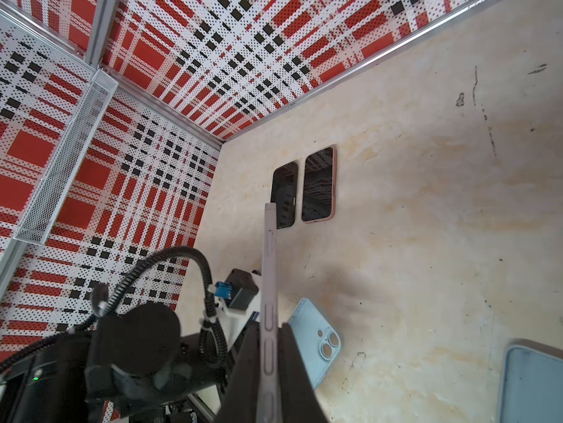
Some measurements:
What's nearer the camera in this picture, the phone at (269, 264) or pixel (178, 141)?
phone at (269, 264)

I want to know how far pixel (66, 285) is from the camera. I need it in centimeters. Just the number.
60.0

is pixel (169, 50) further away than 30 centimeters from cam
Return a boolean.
true

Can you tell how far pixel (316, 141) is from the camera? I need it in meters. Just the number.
0.546

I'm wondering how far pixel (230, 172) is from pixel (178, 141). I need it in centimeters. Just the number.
25.4

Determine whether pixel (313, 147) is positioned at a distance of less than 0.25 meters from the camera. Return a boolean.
false

